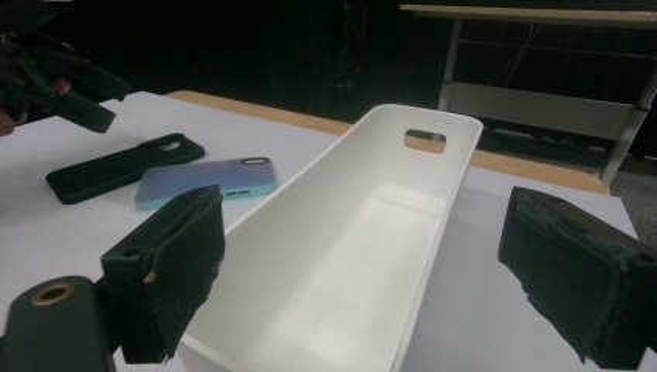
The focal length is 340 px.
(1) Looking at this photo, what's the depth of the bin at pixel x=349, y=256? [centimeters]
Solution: About 28.1 cm
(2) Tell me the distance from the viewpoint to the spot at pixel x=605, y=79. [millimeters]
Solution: About 1551 mm
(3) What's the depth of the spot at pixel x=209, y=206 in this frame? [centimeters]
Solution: About 8.5 cm
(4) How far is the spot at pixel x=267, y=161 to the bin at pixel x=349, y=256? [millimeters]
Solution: About 177 mm
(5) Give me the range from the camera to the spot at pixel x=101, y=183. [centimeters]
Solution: About 36.6 cm
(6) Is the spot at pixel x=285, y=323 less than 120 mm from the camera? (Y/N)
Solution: N
